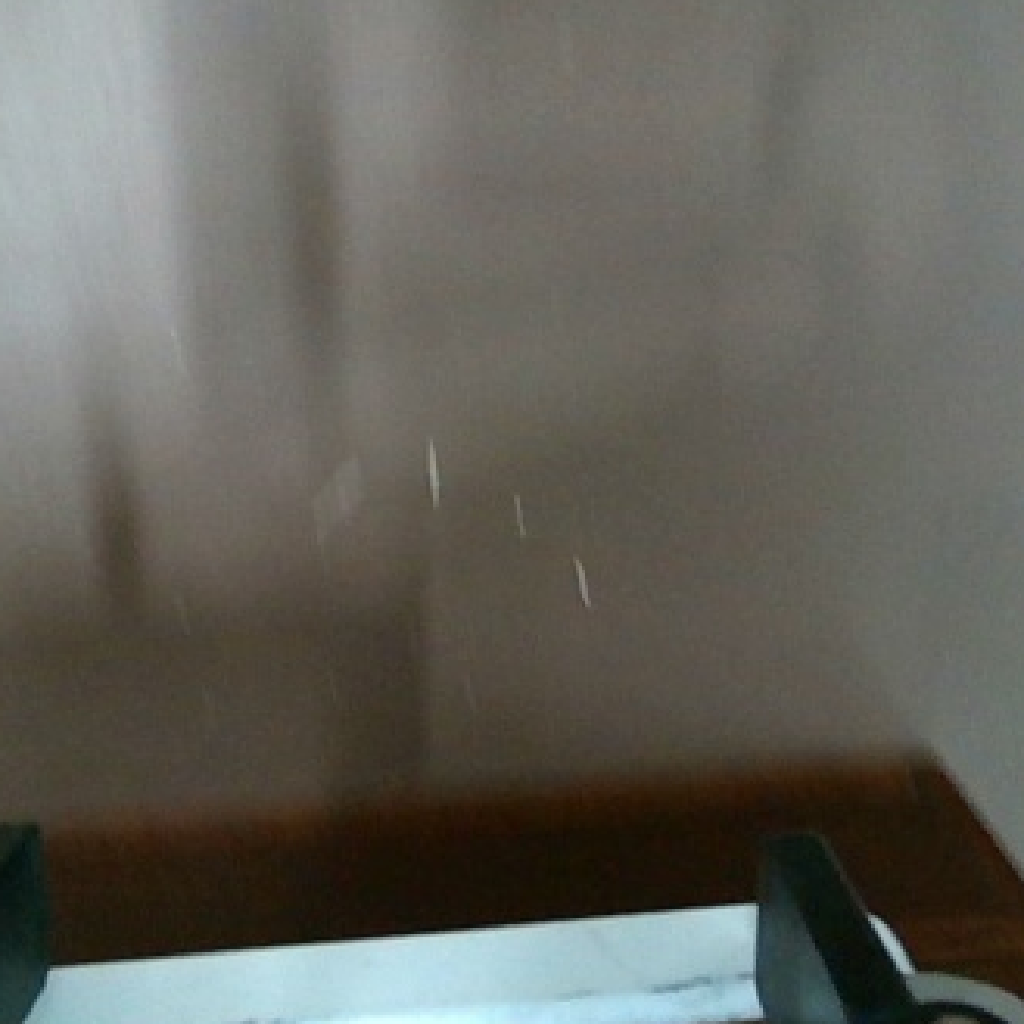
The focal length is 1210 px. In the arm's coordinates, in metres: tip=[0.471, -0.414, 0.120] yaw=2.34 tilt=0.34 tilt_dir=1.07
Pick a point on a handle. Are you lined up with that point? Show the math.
Handle: pixel (375, 1003)
Going straight down, the gripper lands at: (376, 492)
Gap right in the image ≈ -0.006 m
Gap up in the image ≈ -0.028 m
Image right, in the arm's axes = (cos(yaw), sin(yaw)) = (cos(2.34), sin(2.34)) = (-0.696, 0.718)
Image up, in the arm's axes = (-sin(yaw), cos(yaw)) = (-0.718, -0.696)
Move = gap right × image right + gap up × image up = -0.006 × (-0.696, 0.718) + (-0.028) × (-0.718, -0.696) = (0.024, 0.015) m
Goal = tip + move = (0.471, -0.414) + (0.024, 0.015) = (0.495, -0.399) m
Distance to move = √(0.024² + 0.015²) = 0.028 m
Lined up (within 0.02 m)? 0.028 ≥ 0.02, so no
